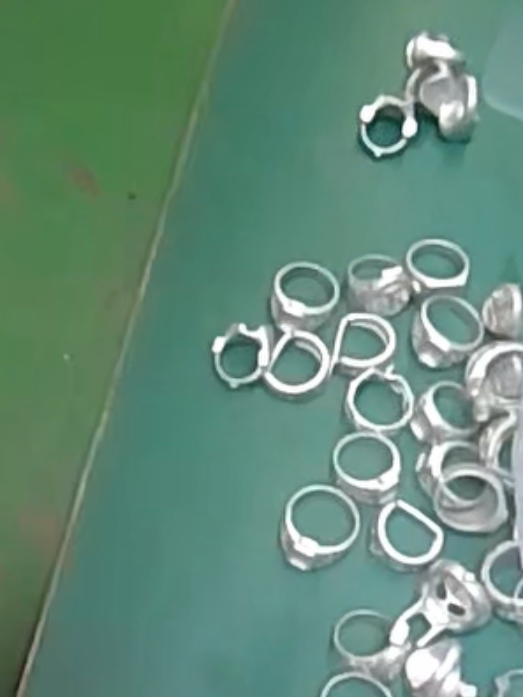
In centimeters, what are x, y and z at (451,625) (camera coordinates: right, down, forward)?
(6.2, 9.0, 34.2)

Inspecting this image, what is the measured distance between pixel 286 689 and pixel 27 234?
96.2 cm

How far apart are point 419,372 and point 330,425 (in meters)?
0.04

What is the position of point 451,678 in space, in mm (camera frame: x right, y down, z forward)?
(60, 104, 331)

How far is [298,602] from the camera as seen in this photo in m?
0.35

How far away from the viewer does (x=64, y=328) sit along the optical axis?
46.32 inches

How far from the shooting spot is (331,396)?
379 millimetres

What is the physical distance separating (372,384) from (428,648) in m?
0.10

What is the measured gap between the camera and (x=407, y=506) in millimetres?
362

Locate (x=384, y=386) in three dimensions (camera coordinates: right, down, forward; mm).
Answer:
(43, 14, 381)

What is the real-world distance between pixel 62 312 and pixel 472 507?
0.88 metres

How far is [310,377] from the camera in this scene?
0.38 meters

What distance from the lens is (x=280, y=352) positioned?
1.266 ft

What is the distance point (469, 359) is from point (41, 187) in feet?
3.19

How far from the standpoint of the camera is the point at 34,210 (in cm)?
125.3

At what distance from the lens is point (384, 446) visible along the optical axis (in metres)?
0.37

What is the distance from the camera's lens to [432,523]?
361mm
